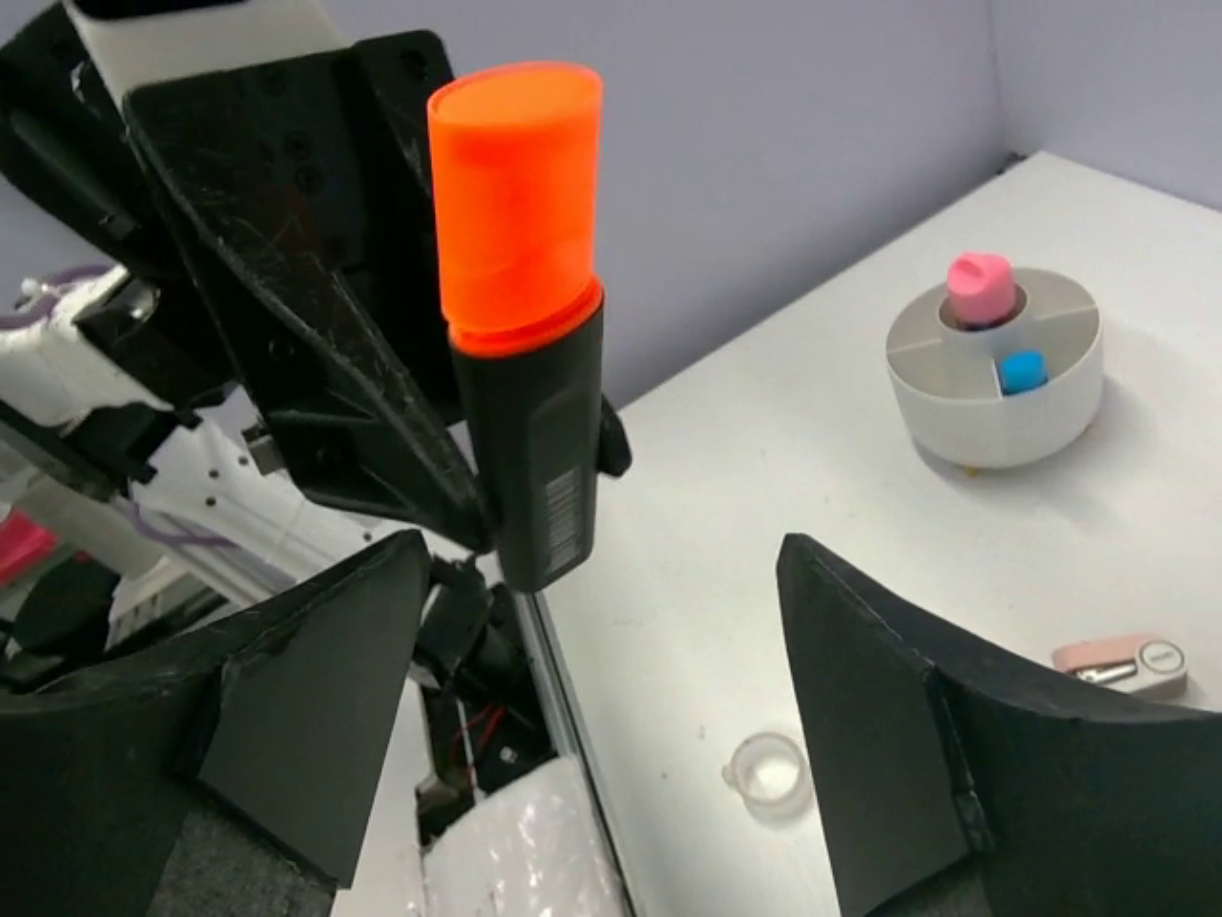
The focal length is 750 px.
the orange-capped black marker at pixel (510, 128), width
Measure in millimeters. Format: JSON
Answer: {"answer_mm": 24}
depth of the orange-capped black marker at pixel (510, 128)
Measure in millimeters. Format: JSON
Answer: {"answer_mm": 93}
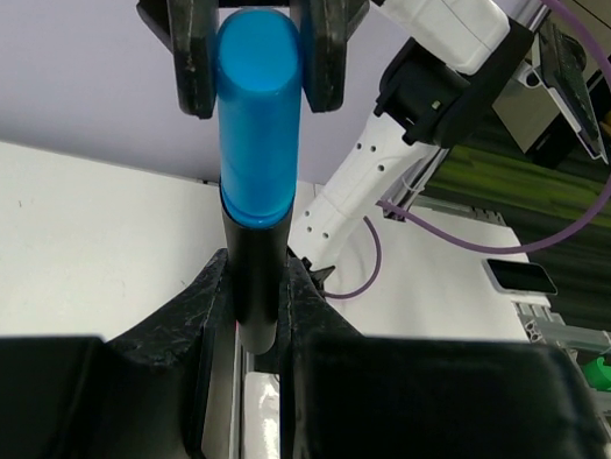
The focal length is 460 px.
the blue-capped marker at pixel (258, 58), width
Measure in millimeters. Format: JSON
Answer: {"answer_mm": 16}
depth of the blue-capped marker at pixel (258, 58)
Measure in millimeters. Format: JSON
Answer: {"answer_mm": 77}
